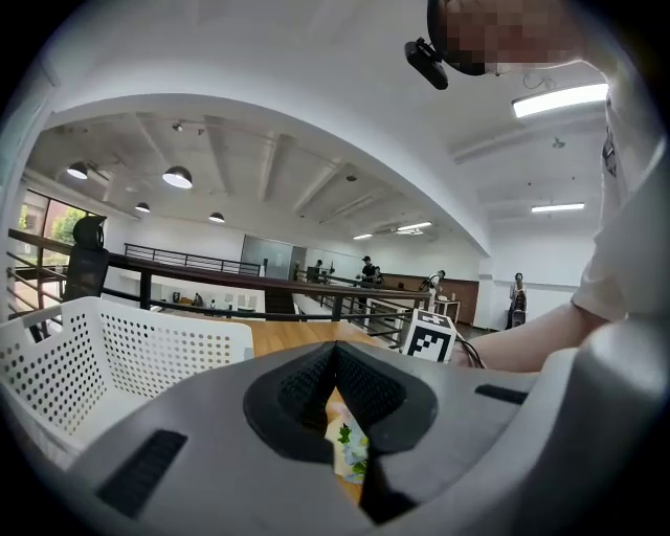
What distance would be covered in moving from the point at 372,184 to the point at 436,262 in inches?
131.91

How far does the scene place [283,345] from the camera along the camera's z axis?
1.939ft

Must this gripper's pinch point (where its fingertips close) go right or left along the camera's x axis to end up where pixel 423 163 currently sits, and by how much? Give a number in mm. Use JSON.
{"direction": "right", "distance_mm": 1141}

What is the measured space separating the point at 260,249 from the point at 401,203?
18.307 ft

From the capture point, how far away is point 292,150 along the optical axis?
3.160m

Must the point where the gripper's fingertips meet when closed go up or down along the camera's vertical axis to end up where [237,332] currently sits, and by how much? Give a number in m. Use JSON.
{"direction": "down", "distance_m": 0.064}

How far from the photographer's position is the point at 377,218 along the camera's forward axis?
5.667m

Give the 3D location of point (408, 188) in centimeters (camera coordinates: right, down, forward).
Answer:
(85.6, -85.9, 157.7)

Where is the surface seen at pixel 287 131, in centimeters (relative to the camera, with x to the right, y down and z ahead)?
(-36.0, -106.0, 100.1)

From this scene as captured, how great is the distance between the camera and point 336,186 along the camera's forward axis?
428.3 centimetres

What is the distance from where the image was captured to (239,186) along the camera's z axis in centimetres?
487.6

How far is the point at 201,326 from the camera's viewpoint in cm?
21.7

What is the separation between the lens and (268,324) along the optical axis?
0.787 m

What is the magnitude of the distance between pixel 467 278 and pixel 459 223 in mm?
3053

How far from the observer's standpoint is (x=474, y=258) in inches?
151.56

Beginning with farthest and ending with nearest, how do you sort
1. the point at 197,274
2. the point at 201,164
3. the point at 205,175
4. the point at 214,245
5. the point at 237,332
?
the point at 214,245 → the point at 205,175 → the point at 201,164 → the point at 197,274 → the point at 237,332

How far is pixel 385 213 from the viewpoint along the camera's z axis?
5096 mm

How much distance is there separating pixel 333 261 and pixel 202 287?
17.559 feet

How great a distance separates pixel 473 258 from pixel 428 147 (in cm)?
392.4

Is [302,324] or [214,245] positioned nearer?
[302,324]

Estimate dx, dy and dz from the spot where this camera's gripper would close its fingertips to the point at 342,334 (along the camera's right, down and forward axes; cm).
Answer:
(4.6, 32.8, 70.7)

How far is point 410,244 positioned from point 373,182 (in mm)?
2992

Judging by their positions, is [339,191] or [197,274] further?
[339,191]

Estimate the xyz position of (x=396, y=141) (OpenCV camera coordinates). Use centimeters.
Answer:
(69.2, -134.9, 139.6)

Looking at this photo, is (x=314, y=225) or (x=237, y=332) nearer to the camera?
(x=237, y=332)

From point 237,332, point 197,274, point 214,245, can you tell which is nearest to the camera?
point 237,332

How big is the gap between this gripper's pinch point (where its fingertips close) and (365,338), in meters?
0.783
